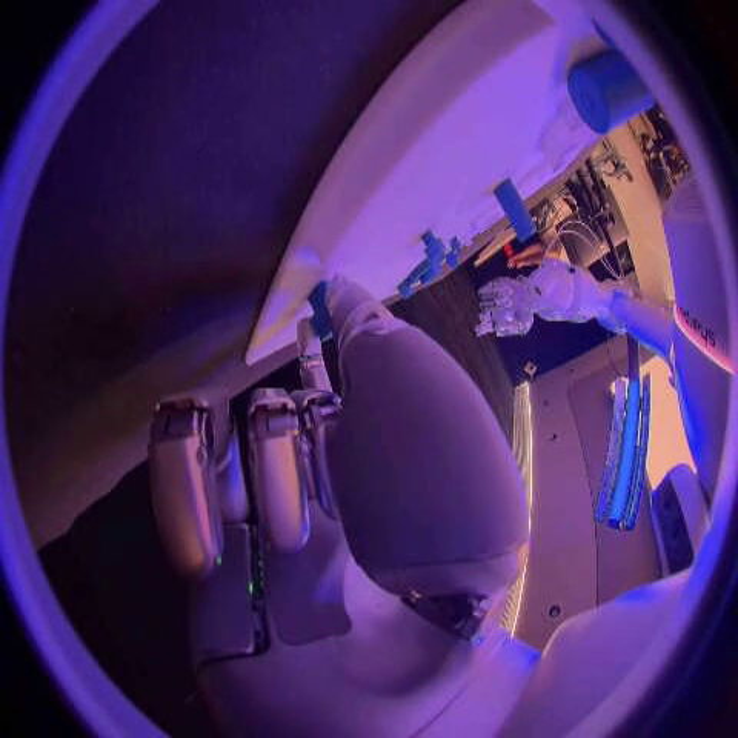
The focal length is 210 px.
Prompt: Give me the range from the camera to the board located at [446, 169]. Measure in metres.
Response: around 0.062 metres

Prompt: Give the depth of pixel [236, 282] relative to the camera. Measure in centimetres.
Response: around 7.5 centimetres

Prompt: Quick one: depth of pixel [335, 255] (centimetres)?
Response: around 8.3 centimetres

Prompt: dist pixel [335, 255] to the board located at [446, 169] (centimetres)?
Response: around 5.4 centimetres

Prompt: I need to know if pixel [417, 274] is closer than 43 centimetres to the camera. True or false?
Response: true

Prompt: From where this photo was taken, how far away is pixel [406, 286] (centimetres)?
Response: around 27.9 centimetres

